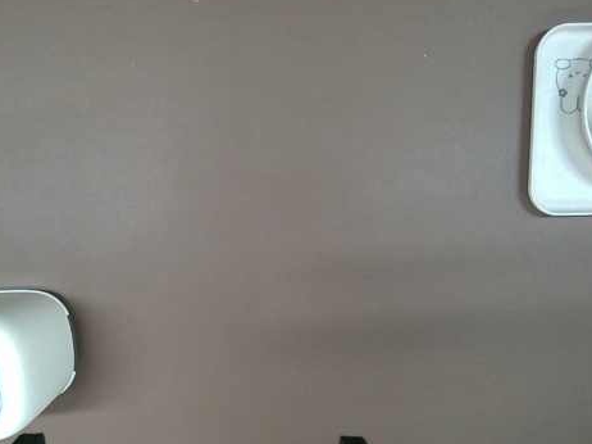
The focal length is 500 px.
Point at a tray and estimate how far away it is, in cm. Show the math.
Pixel: (559, 158)
Edge pixels: (579, 23), (579, 214)
Size in the image = 214 - 23 = 191 px
Physical size ~ 22.2 cm
Depth = focal length * physical size / size in the image = 500 * 22.2 / 191 = 58.1 cm
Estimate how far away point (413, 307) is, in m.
0.613
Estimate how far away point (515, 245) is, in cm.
60.6
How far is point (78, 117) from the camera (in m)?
0.590
